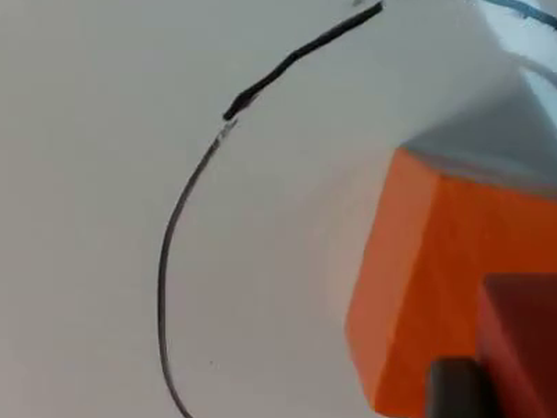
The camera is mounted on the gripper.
Question: Find the distance between the spot at pixel x=231, y=229 and the camera.
Answer: ~8.3 in

Question: Find the depth of the spot at pixel x=311, y=372.
Answer: ~8.6 in

Question: depth check: the spot at pixel x=511, y=240 beyond the spot at pixel x=165, y=350? True or false?
Answer: false

Question: What is the distance between the camera and the spot at pixel x=154, y=264?
Answer: ~8.3 in

Question: Estimate depth: the spot at pixel x=3, y=106.
Answer: ~8.1 in

Question: Can you tell how far the spot at pixel x=270, y=172 is from the camera?
Answer: ~8.2 in

